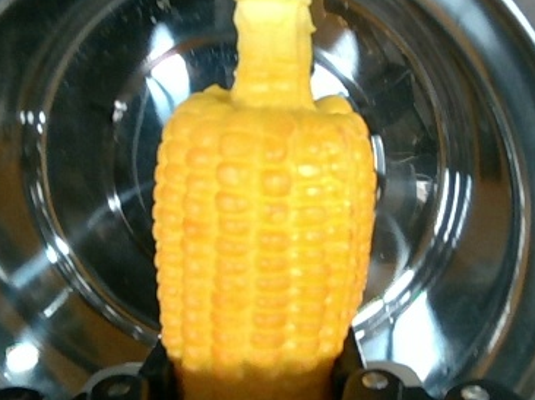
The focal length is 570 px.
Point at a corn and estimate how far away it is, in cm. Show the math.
Location: (263, 254)
Edge pixels: (152, 215), (374, 215)
Apparent size = 374 - 152 = 222 px
True size ≈ 4.6 cm
Distance from the camera = focal length × true size / apparent size = 570 × 4.6 / 222 = 11.8 cm
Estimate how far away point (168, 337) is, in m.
0.118
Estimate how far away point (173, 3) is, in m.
0.222
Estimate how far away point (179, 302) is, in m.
0.114
